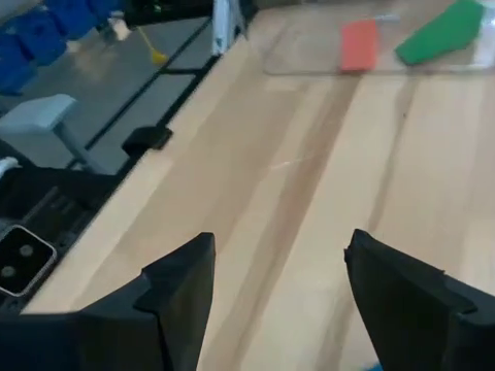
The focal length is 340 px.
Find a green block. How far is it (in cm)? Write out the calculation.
Location: (444, 36)
Endpoints: (432, 20), (454, 50)
Span in the image = √((454 − 432)² + (50 − 20)²) = 37 px
Physical span ≈ 3.2 cm
Distance = focal length × physical span / span in the image = 340 × 3.2 / 37 = 29.4 cm
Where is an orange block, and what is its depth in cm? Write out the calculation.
Location: (360, 31)
Endpoints: (358, 70), (360, 21)
Span in the image = √((360 − 358)² + (70 − 21)²) = 49 px
Physical span ≈ 4.2 cm
Distance = focal length × physical span / span in the image = 340 × 4.2 / 49 = 29.1 cm
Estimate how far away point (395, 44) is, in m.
0.32
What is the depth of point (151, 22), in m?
0.58
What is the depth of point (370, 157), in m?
0.24
